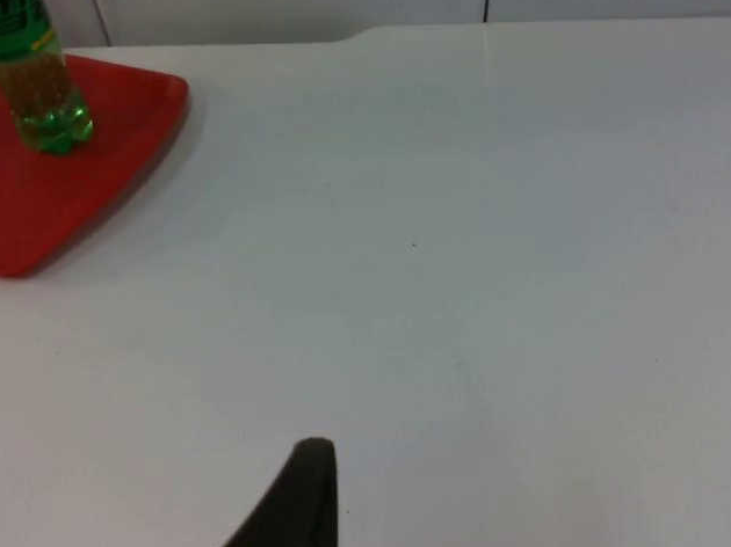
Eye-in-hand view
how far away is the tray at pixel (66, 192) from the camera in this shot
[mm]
About 585 millimeters
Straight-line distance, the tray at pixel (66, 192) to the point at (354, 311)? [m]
About 0.269 meters
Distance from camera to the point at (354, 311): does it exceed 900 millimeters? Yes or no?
No
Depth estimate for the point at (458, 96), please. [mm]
About 657 millimeters
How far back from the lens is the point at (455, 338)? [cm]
About 47.6 centimeters
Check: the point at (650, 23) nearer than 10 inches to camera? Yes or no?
No
